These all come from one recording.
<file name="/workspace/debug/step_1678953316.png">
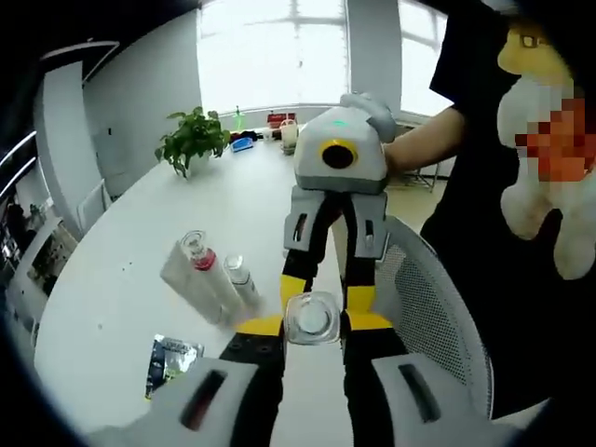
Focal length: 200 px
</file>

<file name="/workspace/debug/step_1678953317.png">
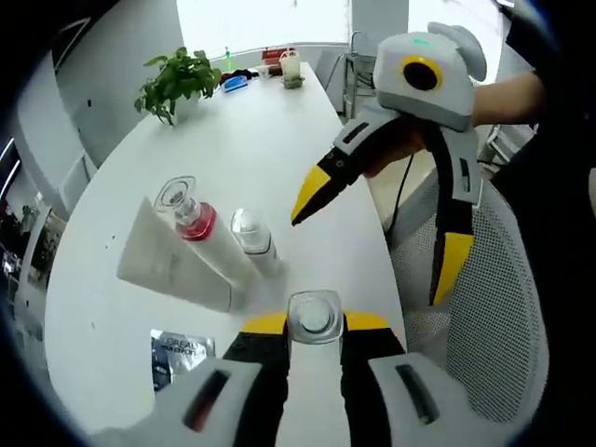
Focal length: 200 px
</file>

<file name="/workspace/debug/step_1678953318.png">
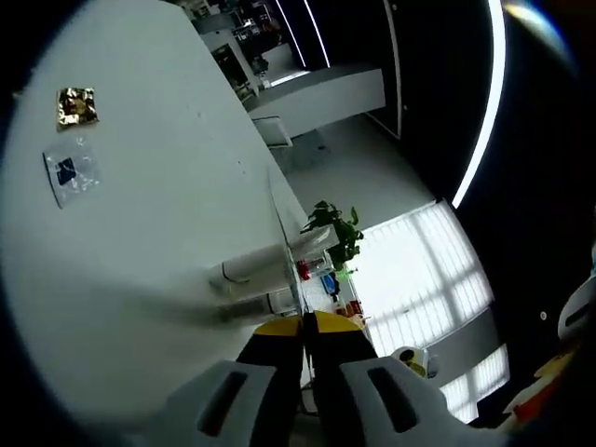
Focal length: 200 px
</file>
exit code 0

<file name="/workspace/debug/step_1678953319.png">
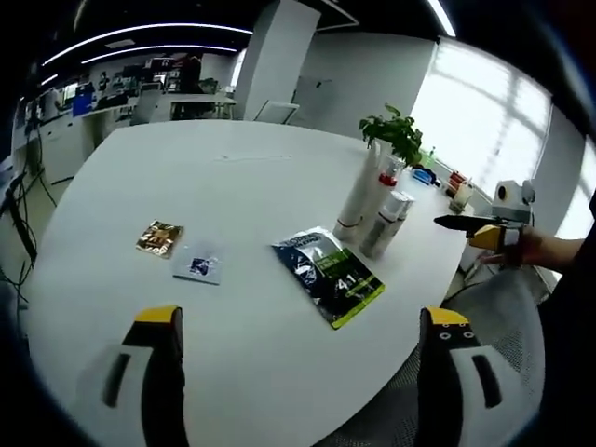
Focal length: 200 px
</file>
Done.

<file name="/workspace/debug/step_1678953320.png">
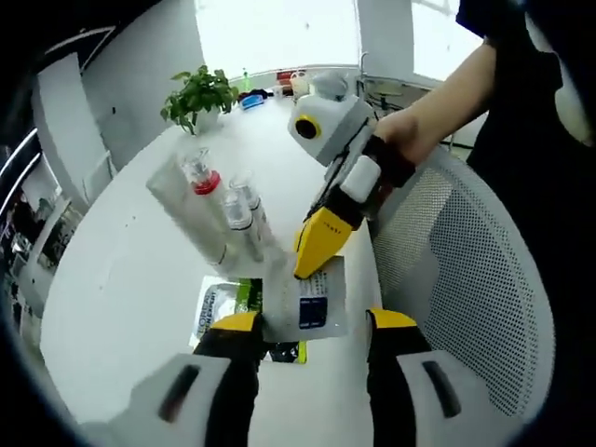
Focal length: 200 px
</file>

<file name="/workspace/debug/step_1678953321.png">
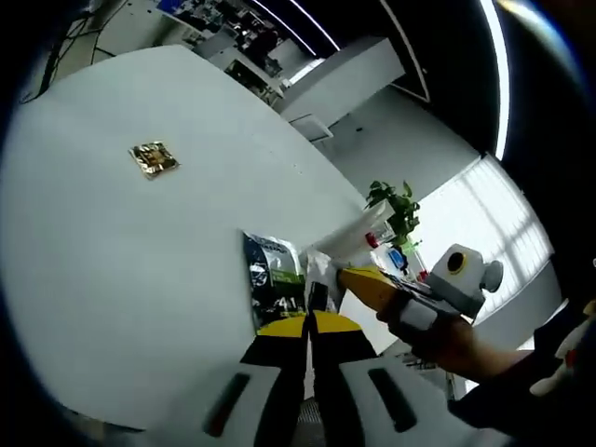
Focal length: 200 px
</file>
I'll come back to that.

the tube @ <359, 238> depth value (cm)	33.5
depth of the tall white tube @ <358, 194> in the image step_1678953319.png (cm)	29.9
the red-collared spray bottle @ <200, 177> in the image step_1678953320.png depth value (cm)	22.0
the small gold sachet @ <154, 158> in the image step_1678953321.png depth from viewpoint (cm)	20.7
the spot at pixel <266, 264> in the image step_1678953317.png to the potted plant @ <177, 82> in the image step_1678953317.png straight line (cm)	75.0
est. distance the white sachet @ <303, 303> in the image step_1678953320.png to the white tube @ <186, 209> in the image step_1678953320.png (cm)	16.1
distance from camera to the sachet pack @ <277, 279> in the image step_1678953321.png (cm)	27.9
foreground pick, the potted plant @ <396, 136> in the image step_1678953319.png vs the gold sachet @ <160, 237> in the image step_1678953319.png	gold sachet
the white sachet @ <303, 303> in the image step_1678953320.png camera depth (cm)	12.6
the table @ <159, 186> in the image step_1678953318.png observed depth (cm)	21.2
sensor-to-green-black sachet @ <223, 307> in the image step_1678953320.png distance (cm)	24.3
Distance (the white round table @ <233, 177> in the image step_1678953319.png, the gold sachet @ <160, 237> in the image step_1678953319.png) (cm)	23.9
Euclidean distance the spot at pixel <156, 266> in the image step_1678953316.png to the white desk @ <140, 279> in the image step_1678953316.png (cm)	6.6
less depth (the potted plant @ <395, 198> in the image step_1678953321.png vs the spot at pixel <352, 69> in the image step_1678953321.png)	potted plant @ <395, 198> in the image step_1678953321.png
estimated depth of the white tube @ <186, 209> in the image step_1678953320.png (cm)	19.2
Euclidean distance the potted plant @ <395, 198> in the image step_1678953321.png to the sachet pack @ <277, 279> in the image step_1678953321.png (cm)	89.8
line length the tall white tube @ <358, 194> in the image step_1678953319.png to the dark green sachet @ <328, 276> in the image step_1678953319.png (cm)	13.5
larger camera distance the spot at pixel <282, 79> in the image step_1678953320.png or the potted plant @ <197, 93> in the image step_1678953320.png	spot at pixel <282, 79> in the image step_1678953320.png
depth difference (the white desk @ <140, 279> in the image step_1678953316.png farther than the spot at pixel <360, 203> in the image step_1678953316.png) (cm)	20.8
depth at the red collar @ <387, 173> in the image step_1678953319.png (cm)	30.9
